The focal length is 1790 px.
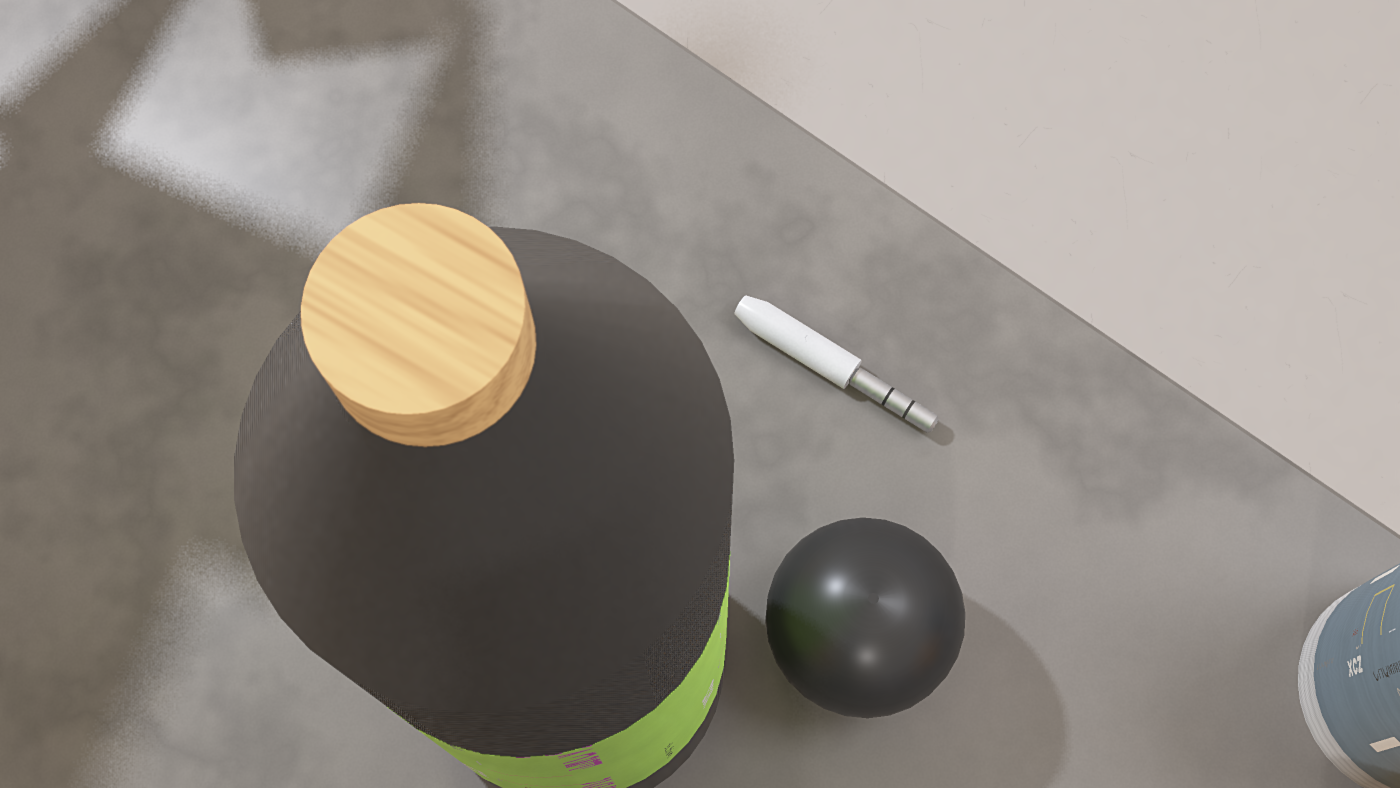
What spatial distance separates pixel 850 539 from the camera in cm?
49.7

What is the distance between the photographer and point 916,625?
486 millimetres

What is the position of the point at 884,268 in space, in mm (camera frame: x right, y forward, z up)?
(59, 574, 40)

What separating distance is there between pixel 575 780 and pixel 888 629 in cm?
10.0

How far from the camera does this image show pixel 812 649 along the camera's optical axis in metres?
0.49

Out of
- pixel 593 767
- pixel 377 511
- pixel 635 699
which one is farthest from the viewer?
pixel 593 767

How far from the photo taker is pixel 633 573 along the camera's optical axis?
0.29 m

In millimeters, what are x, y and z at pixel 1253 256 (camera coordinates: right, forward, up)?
(411, 1331, 102)

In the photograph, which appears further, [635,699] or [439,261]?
[635,699]

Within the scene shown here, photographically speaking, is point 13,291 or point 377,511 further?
point 13,291

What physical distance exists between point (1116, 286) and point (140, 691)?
0.94 meters

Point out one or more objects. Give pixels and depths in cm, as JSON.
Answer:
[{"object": "plug", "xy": [827, 359], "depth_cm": 55.4}, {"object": "ball", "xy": [865, 617], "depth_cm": 48.4}]

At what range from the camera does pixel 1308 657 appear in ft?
1.73

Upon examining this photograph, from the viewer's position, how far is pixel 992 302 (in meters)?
0.57

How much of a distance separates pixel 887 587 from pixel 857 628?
0.045ft

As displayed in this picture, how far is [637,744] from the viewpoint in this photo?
412mm

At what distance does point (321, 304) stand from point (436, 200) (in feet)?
1.14

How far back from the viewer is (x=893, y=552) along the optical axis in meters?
0.49
